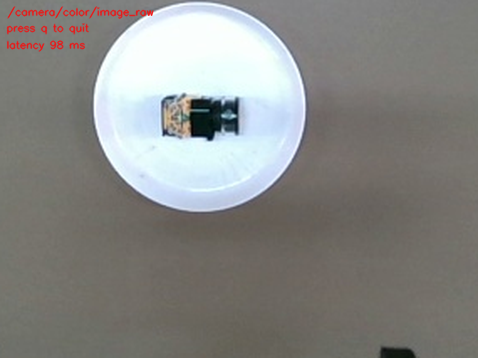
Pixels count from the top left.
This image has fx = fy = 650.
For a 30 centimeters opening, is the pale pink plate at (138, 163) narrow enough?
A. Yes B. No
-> A
